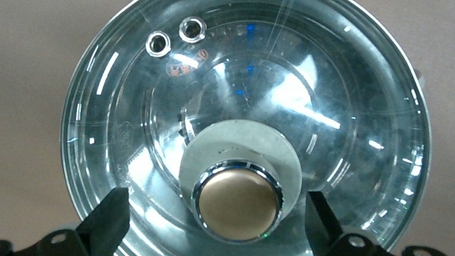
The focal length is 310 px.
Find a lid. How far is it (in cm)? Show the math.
Pixel: (249, 45)
Opposite edges: (62, 121), (428, 121)
Size in the image = 428 − 62 = 366 px
Actual size ≈ 23.1 cm
Distance = focal length × actual size / size in the image = 310 × 23.1 / 366 = 19.6 cm
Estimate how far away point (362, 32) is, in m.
0.182
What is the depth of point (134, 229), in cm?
21.9
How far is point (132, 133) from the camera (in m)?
0.228
